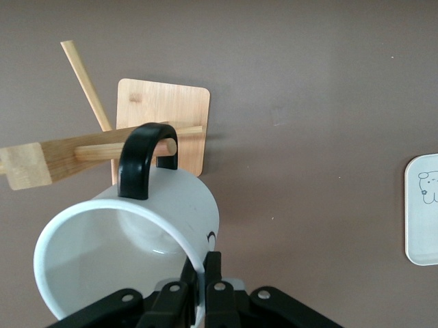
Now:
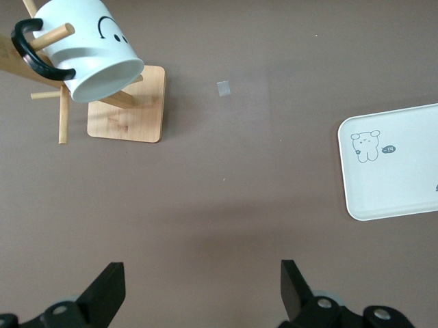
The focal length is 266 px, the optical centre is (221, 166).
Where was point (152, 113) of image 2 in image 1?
[194, 146]
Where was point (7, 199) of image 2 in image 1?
[22, 234]
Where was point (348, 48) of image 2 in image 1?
[427, 74]
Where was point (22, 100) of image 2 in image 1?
[34, 122]
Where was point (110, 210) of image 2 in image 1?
hidden
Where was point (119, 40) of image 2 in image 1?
moved
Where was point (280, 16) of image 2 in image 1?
[352, 31]
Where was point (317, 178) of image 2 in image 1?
[376, 218]
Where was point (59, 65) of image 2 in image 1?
moved
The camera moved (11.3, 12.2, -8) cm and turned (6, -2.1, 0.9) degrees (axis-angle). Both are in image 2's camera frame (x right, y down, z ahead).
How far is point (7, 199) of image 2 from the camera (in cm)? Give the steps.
In image 1: (22, 234)
Lens distortion: small
Without the rotation = (22, 234) rotated by (-6, 2.1, -0.9) degrees = (32, 265)
Disparity in y = 265 - 199 = 66 px
Pixels from centre = 265 - 166 = 99 px
Depth = (focal length * move down - pixels from centre * move ahead) / disparity = (266 * 12.2 - 99 * (-8)) / 66 = (3245.2 - (-792)) / 66 = 4037.2 / 66 = 61.2 cm
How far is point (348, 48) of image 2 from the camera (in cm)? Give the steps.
In image 1: (427, 74)
Lens distortion: small
Without the rotation = (427, 74) rotated by (-6, 2.1, -0.9) degrees = (435, 99)
Disparity in x = 435 - 348 = 87 px
Pixels from centre = 435 - 221 = 214 px
Depth = (focal length * move right - pixels from centre * move ahead) / disparity = (266 * 11.3 - 214 * (-8)) / 87 = (3005.8 - (-1712)) / 87 = 4717.8 / 87 = 54.2 cm
